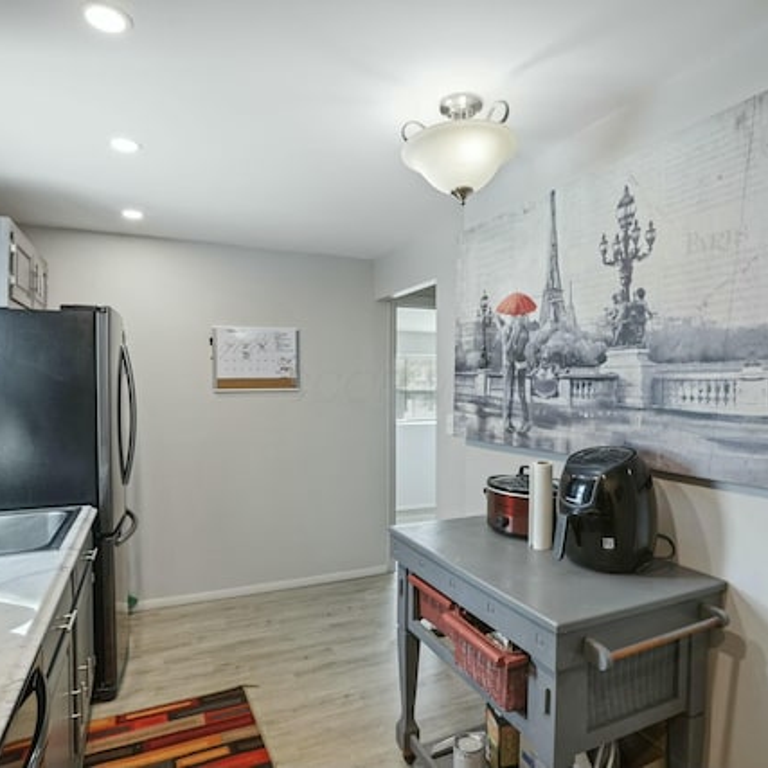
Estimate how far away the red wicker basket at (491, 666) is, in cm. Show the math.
Opposite edges: (442, 616), (526, 702)
True span: about 32.7 cm
Span in the image = sqrt((526 - 442)^2 + (702 - 616)^2) = 120 px
Focal length: about 530 px
Distance from the camera = focal length * true span / span in the image = 530 * 32.7 / 120 = 144.4 cm
